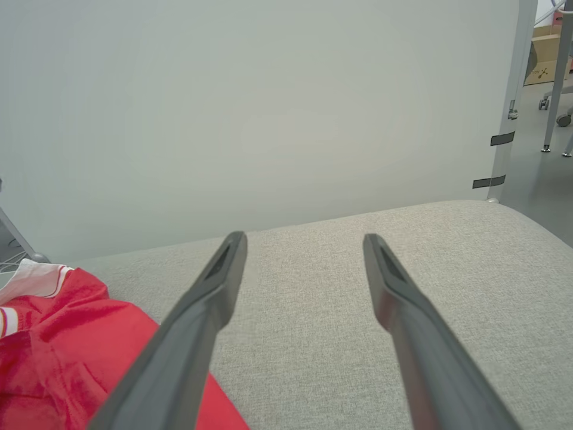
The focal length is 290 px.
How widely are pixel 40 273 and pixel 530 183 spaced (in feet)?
4.891

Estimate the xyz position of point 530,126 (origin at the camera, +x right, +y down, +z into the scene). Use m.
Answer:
(1.361, -0.494, 1.554)

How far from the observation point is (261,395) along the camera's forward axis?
23.7cm

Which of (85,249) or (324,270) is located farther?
(85,249)

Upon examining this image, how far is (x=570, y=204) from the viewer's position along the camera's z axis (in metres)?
0.950

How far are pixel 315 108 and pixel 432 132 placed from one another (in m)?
0.230

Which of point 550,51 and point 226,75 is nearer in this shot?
point 226,75

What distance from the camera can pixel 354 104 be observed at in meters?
0.536

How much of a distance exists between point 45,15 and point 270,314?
0.617 metres

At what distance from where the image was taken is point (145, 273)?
413 mm

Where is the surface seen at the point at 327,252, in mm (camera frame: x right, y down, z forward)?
(55, 49, 382)

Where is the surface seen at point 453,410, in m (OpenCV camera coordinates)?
(0.032, 0.037, 0.054)

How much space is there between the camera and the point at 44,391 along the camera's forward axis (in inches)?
9.64

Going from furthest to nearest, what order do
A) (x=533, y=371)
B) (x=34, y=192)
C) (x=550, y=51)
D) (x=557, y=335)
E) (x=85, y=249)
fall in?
1. (x=550, y=51)
2. (x=85, y=249)
3. (x=34, y=192)
4. (x=557, y=335)
5. (x=533, y=371)

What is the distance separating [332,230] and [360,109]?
0.256 metres

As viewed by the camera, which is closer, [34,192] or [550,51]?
[34,192]

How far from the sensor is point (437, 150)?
0.570m

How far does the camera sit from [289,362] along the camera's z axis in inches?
10.09

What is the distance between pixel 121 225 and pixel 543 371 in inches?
31.40

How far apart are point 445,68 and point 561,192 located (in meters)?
0.915

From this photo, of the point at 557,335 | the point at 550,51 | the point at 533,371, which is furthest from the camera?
the point at 550,51

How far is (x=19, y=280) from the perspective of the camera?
1.155 feet

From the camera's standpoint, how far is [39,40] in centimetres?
50.5
